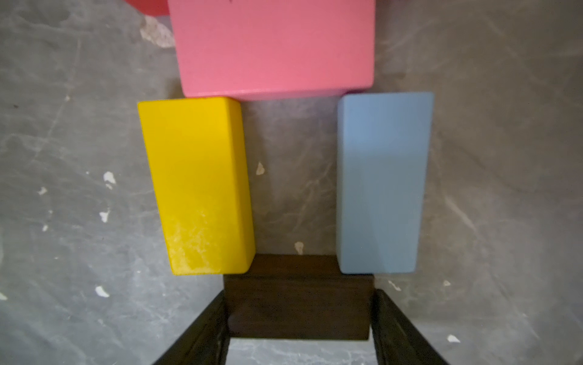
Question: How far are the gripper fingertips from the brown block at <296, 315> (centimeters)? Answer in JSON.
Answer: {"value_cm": 1.2}

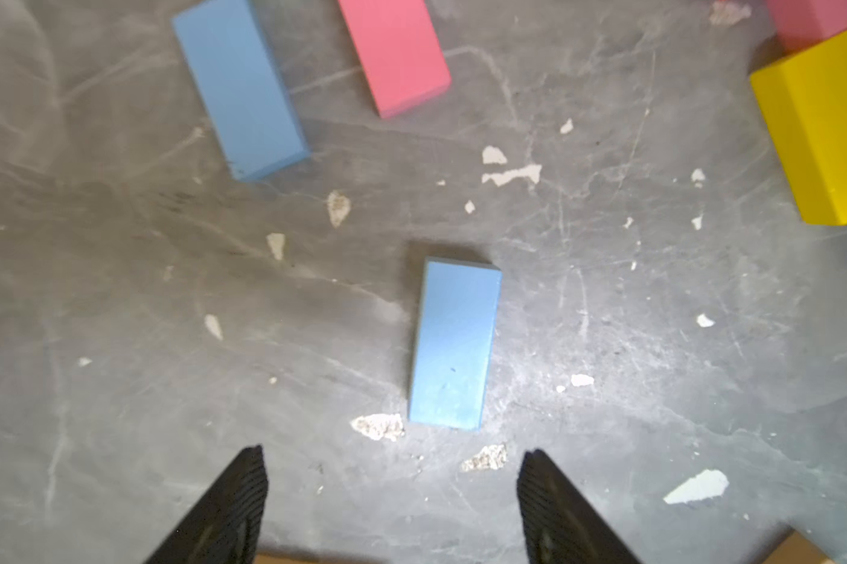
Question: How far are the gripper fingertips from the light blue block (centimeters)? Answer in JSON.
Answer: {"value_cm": 6.8}

